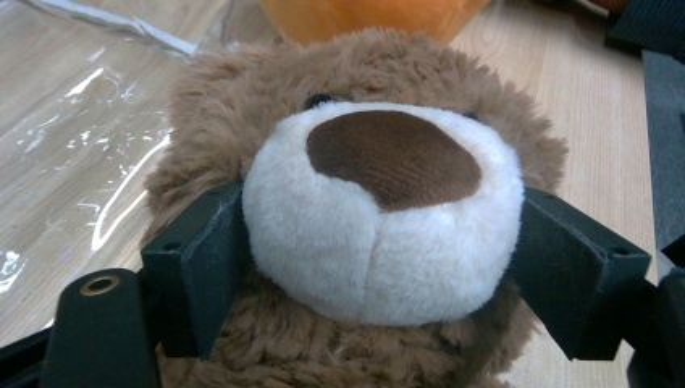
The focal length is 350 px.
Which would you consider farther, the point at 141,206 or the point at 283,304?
the point at 141,206

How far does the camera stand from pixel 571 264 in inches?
2.75

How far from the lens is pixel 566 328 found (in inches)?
2.80

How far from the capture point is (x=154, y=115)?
21.2 cm

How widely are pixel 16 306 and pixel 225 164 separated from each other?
141 mm

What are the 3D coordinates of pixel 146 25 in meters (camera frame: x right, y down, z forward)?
(-0.141, -0.122, 0.250)

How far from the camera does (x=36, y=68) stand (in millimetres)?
222

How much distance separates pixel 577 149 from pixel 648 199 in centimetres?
5.0

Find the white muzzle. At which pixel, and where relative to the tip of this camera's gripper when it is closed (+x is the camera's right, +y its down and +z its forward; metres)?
(380, 243), offset (-0.002, 0.002, -0.043)

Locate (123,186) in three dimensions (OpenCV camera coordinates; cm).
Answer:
(-11.8, -0.4, 18.7)

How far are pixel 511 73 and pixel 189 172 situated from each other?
0.253 metres

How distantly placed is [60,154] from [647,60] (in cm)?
42.6

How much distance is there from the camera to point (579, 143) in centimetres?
23.5

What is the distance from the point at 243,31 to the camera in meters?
0.260

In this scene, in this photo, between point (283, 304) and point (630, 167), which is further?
point (630, 167)

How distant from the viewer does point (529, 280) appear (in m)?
0.082

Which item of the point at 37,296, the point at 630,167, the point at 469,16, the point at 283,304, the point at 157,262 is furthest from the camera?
the point at 630,167

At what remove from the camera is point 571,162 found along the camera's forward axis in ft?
0.741
